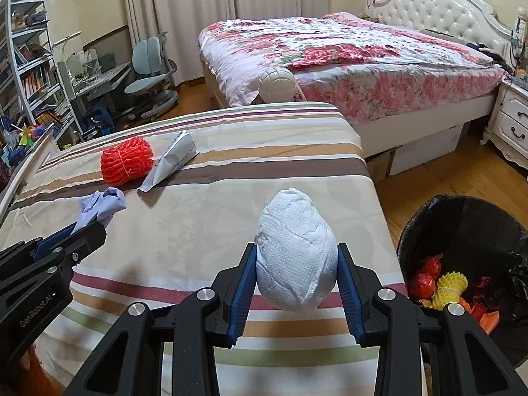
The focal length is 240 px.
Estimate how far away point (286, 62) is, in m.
0.591
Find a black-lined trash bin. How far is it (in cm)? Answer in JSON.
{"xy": [481, 241], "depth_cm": 28.8}
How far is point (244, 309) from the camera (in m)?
0.082
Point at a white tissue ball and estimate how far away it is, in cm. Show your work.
Position in the image: (297, 244)
Edges: (257, 252), (337, 248)
Apparent size = √((337 − 257)² + (252 − 248)²) = 80 px
Real size ≈ 3.7 cm
Depth = focal length × real size / apparent size = 240 × 3.7 / 80 = 11.1 cm
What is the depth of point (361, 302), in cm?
7.4
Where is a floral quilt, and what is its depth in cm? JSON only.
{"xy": [374, 70], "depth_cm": 64.2}
